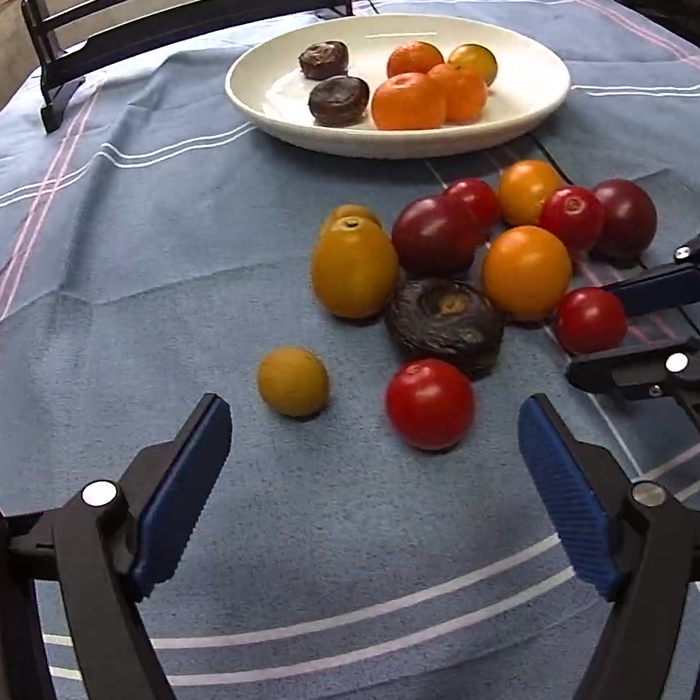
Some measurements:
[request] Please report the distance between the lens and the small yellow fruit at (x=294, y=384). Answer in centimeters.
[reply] 15.6
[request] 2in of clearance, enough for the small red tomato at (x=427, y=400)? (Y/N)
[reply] Y
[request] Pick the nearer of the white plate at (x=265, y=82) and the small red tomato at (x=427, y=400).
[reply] small red tomato
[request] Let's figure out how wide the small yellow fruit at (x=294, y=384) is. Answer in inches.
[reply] 1.0
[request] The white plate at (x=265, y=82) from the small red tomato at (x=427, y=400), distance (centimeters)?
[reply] 29.4
